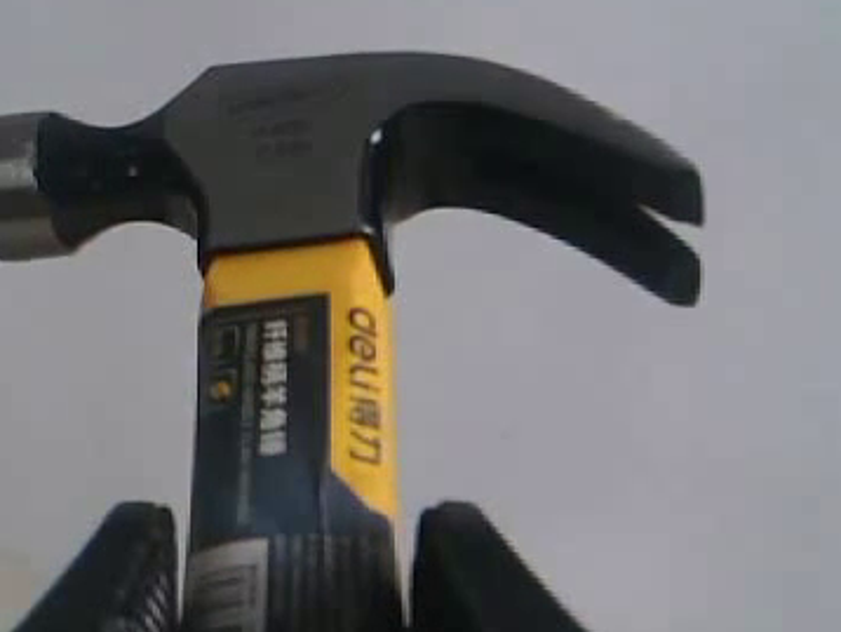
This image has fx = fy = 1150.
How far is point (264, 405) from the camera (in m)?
0.107
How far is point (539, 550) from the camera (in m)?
0.551
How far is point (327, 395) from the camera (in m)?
0.107
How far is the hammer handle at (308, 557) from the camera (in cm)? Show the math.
Actual size ≈ 1.8 cm
Opposite edges: (188, 548), (396, 564)
Size in the image = √((396 − 188)² + (564 − 548)²) = 209 px
Depth = focal length × actual size / size in the image = 1150 × 1.8 / 209 = 9.9 cm
